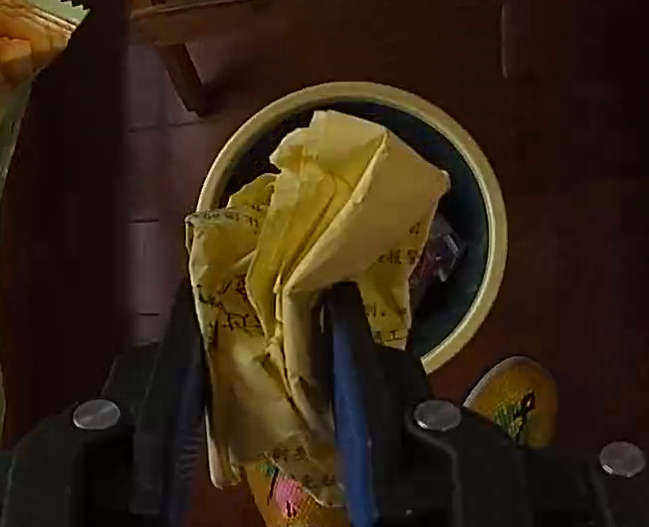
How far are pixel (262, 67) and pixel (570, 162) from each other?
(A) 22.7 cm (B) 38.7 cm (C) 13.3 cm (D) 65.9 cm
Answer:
B
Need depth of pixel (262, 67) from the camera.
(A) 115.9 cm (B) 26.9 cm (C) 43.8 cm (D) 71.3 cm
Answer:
D
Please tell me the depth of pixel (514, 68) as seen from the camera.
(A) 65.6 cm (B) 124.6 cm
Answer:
A
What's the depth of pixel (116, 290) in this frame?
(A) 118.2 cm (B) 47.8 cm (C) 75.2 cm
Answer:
C
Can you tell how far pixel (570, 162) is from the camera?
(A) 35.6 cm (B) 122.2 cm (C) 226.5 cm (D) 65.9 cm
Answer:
D
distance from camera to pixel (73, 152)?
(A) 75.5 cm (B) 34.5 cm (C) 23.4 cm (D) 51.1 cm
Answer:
A
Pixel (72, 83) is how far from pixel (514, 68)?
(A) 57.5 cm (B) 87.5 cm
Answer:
A
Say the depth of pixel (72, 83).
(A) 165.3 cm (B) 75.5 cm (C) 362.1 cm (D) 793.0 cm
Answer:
B
